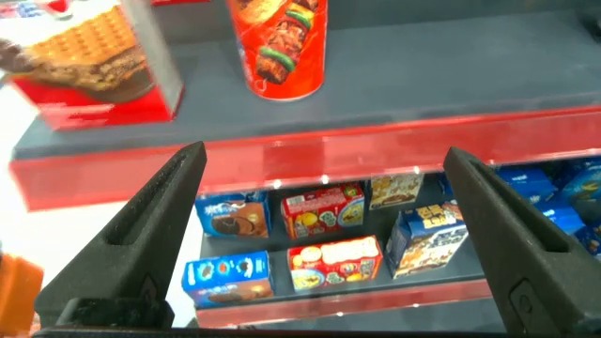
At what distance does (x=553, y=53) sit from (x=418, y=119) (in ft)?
0.511

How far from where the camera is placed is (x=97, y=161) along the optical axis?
212 mm

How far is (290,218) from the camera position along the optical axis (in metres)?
0.538

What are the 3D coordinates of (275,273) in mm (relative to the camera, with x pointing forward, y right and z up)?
(534, -42, -175)

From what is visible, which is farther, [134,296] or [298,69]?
[298,69]

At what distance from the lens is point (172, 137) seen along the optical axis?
0.716 ft

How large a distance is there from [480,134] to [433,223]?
23.2 cm

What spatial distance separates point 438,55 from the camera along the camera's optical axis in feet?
0.883

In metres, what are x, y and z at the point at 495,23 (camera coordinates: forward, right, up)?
(0.307, 0.198, 0.152)

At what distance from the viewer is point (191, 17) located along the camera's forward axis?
1.092ft

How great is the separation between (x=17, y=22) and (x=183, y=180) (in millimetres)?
156

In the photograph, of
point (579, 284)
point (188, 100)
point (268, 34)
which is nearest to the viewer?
point (579, 284)

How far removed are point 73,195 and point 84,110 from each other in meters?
0.063

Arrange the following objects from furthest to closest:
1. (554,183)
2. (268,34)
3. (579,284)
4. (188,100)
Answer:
(554,183) > (188,100) > (268,34) > (579,284)

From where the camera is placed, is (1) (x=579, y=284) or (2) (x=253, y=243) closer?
(1) (x=579, y=284)

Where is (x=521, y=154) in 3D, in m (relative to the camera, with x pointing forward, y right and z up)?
(0.233, 0.170, 0.014)

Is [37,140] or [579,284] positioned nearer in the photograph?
[579,284]

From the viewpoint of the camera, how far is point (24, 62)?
0.183 meters

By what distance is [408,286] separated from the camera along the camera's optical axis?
0.517m

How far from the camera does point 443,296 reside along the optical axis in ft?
1.717

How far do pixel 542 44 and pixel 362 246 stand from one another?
1.098 ft

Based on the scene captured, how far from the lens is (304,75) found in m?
0.222

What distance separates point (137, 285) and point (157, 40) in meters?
0.188
